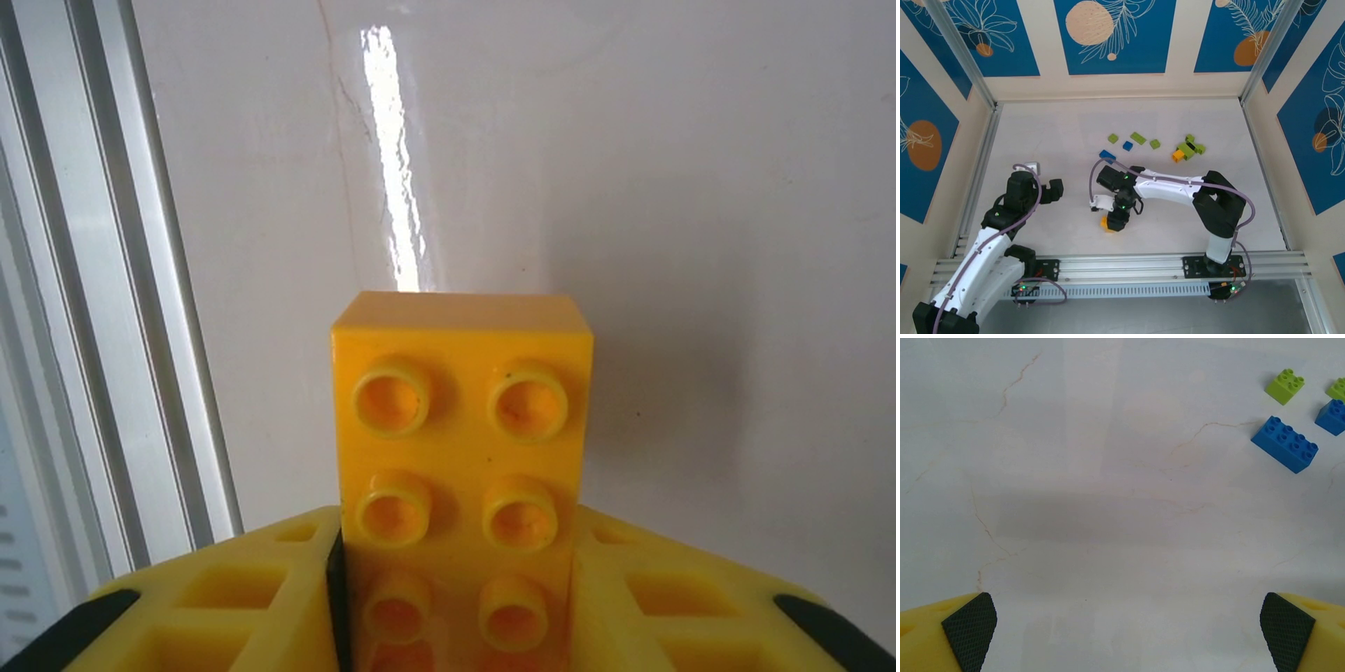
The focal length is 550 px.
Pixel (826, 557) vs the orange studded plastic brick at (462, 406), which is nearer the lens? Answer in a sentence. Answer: Between pixel (826, 557) and the orange studded plastic brick at (462, 406), the one that comes first in depth is the orange studded plastic brick at (462, 406).
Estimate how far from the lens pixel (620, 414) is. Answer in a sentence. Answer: The distance from the camera to pixel (620, 414) comes out to 126 mm.
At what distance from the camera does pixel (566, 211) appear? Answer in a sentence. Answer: The distance from the camera to pixel (566, 211) comes out to 121 mm.
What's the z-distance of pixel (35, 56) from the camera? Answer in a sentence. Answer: The z-distance from the camera to pixel (35, 56) is 161 mm.
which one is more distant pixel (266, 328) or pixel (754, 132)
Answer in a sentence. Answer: In this photo, of pixel (266, 328) and pixel (754, 132), the more distant one is pixel (266, 328).
